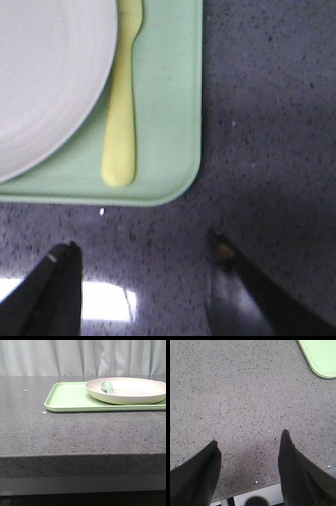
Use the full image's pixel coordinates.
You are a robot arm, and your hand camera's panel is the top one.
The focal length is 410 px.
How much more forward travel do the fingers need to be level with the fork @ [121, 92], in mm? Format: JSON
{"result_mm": 181}
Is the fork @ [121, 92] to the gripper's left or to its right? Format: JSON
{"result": "left"}
